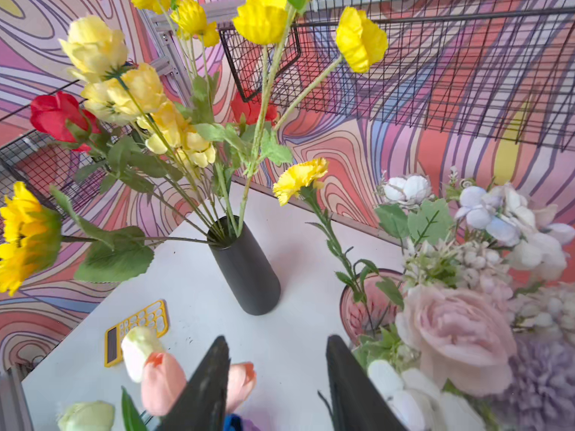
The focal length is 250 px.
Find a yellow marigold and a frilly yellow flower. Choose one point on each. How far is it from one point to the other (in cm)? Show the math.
Yellow marigold: pixel (302, 175), depth ≈ 27.8 cm
Frilly yellow flower: pixel (362, 40), depth ≈ 17.1 cm
Difference across the image ≈ 8.0 cm
Depth difference = 27.8 - 17.1 = 10.7 cm
Total distance = √(difference across the image² + depth difference²) = √(8.0² + 10.7²) = 13.4 cm
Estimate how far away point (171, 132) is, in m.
0.32
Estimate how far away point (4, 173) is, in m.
0.50
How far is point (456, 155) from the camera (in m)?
0.42
